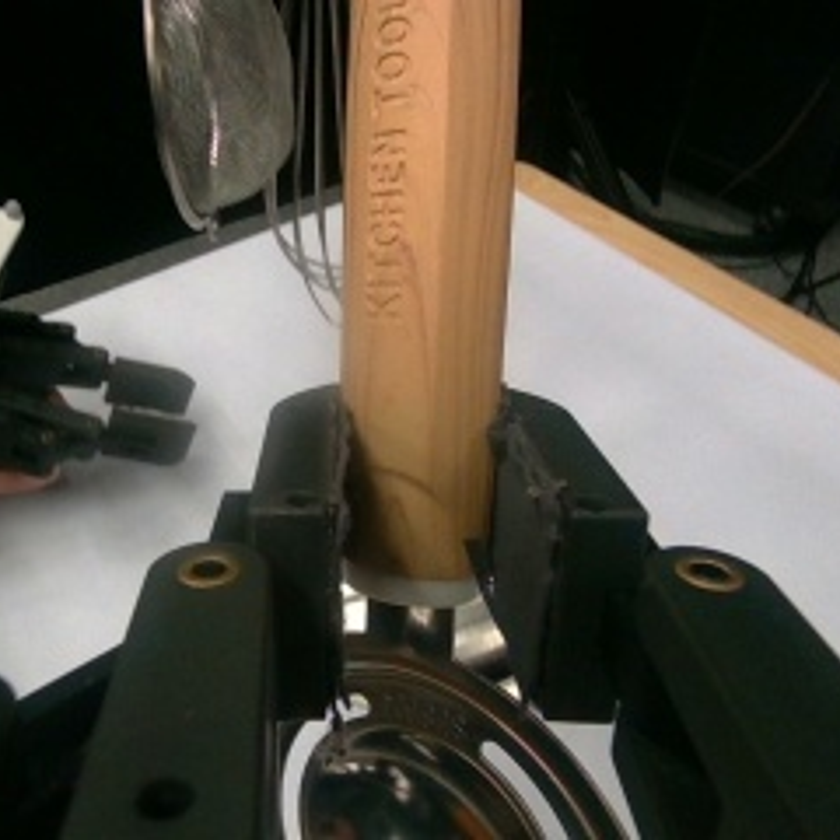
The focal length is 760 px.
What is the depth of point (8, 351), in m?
0.34
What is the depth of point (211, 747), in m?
0.05
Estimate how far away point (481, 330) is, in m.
0.10
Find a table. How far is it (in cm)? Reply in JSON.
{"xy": [719, 456], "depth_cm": 38.2}
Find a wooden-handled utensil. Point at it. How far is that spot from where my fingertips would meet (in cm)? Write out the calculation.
Where the fingertips would meet: pixel (398, 463), depth ≈ 11.2 cm
Wooden-handled utensil: pixel (428, 264), depth ≈ 9.4 cm
Forward = object depth - fingertip depth = 9.4 - 11.2 = -1.8 cm
Right of the fingertips ≈ 0.2 cm
Down from the fingertips ≈ -2.6 cm
Total distance = √(forward² + right² + down²) = √((-1.8)² + 0.2² + (-2.6)²) = 3.2 cm
